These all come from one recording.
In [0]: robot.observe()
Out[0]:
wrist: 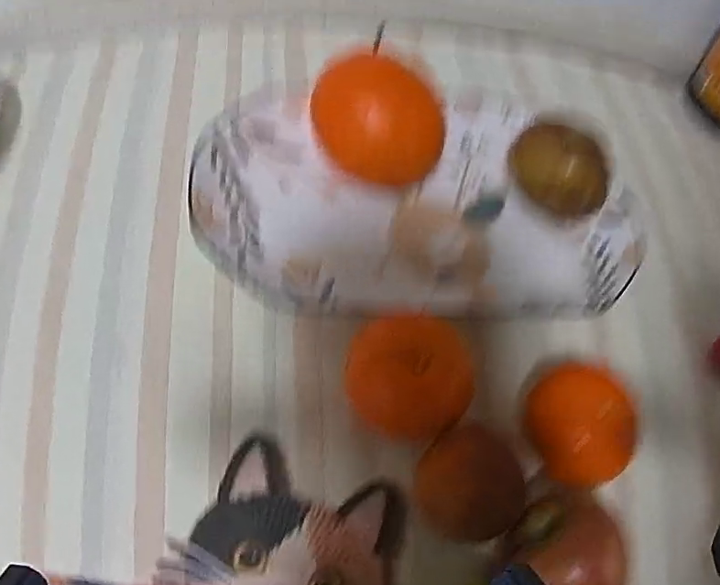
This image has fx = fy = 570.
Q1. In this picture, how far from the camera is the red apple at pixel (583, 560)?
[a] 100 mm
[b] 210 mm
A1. b

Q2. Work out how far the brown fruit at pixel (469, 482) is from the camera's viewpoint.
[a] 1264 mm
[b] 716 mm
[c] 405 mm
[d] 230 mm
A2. d

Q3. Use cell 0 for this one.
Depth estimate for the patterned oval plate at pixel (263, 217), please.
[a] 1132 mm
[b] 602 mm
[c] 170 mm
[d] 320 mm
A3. d

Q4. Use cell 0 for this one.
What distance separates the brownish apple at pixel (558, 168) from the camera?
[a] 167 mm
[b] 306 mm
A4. b

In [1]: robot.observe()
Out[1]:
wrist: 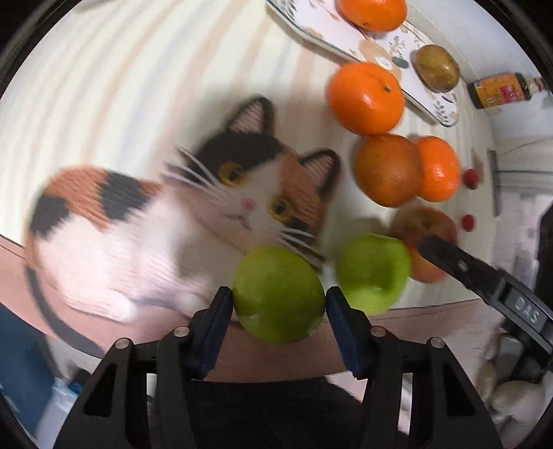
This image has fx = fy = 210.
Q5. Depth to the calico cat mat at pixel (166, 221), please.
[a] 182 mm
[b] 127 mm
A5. b

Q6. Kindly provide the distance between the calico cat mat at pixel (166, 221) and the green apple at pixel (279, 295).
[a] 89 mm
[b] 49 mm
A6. a

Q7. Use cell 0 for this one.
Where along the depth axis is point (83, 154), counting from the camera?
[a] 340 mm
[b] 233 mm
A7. a

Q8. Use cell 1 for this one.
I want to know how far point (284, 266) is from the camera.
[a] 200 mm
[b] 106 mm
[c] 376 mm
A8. b

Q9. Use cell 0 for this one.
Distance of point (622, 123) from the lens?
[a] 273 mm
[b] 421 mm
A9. b

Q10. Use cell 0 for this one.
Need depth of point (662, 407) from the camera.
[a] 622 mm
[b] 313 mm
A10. b

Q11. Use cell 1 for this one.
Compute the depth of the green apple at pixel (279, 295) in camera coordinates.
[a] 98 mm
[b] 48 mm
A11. a

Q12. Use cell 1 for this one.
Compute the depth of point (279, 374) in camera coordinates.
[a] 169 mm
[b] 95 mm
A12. a

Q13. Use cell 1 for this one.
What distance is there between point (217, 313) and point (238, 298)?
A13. 18 mm

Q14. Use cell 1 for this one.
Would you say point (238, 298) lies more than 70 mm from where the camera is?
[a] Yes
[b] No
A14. a

